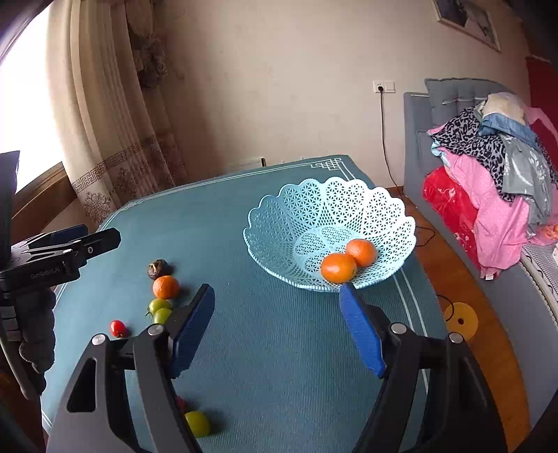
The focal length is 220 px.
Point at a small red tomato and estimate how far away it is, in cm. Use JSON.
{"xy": [117, 326], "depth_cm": 22.0}
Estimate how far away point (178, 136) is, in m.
1.329
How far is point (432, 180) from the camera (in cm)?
112.6
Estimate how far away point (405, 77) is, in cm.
106.0
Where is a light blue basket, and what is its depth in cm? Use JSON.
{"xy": [305, 224], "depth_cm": 33.2}
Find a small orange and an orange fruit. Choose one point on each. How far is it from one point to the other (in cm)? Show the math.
Small orange: at (165, 286), depth: about 25.6 cm
Orange fruit: at (338, 268), depth: about 22.3 cm
Gap across the image: about 22.0 cm
Depth gap = 25.6 - 22.3 = 3.3 cm
Straight-line distance = sqrt(gap across the image^2 + depth gap^2) = sqrt(22.0^2 + 3.3^2) = 22.2 cm
